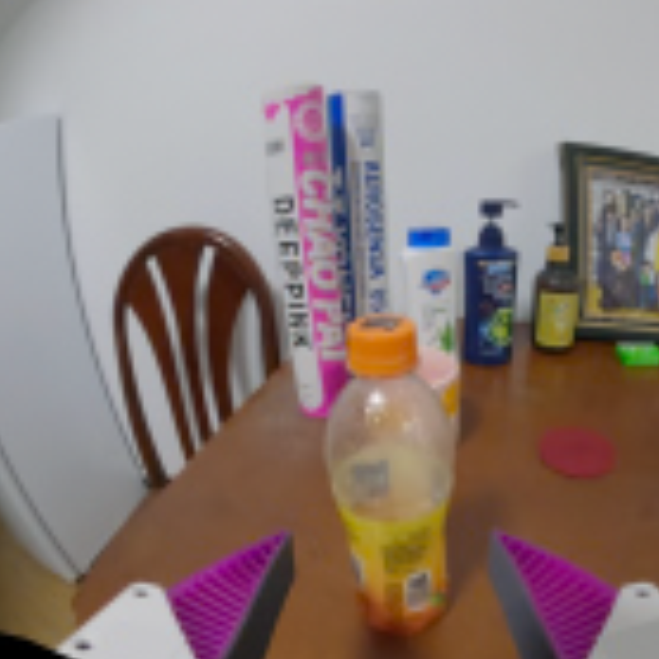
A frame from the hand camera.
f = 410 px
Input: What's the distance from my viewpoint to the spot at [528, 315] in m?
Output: 0.747 meters
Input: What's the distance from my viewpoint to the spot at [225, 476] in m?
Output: 0.419 meters
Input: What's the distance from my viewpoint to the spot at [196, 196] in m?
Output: 0.897 meters
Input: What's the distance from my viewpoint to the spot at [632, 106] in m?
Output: 0.537 meters
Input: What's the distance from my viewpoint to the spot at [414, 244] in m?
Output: 0.525 meters
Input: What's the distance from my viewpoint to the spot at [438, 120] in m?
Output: 0.684 meters
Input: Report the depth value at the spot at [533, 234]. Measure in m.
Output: 0.696 meters
